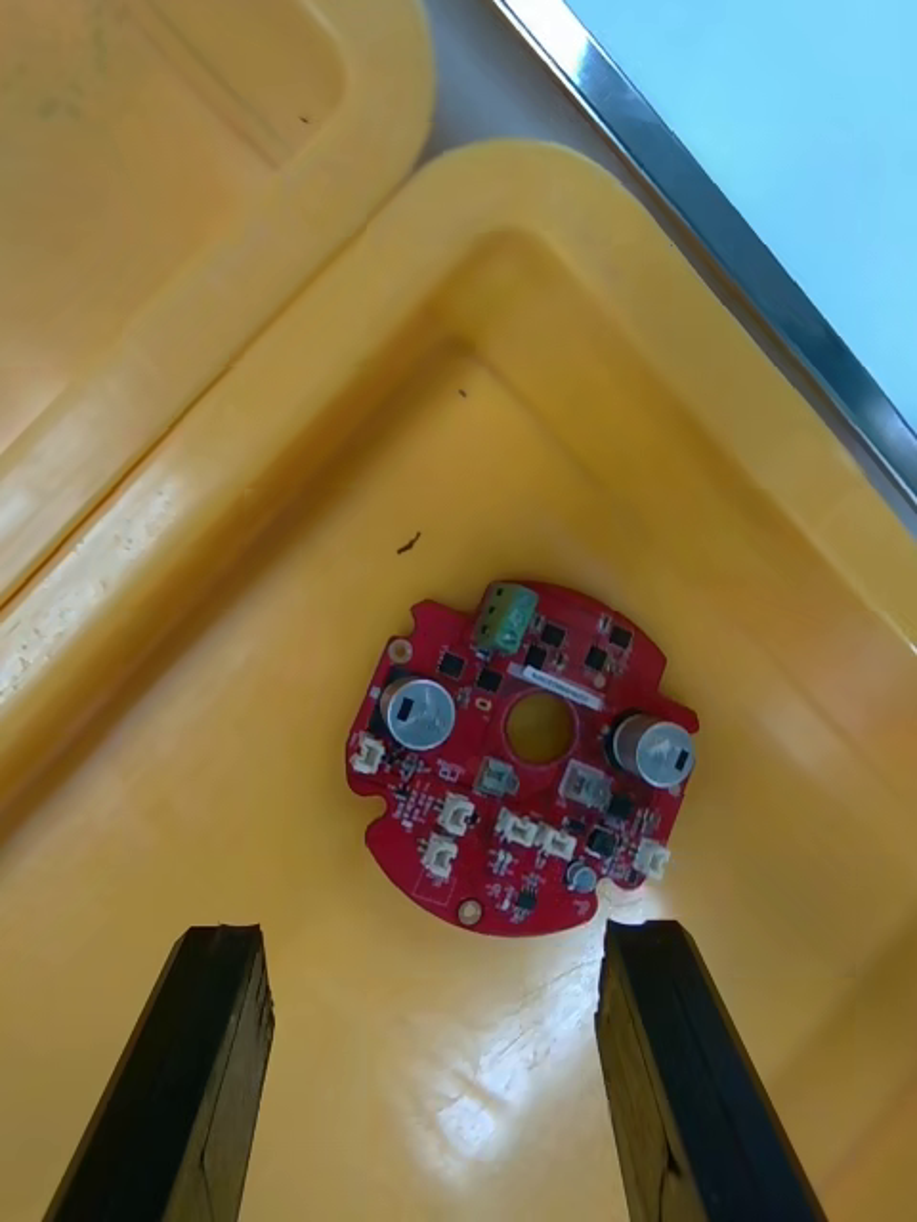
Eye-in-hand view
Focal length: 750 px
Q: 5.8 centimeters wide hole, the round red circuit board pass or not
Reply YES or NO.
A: NO.
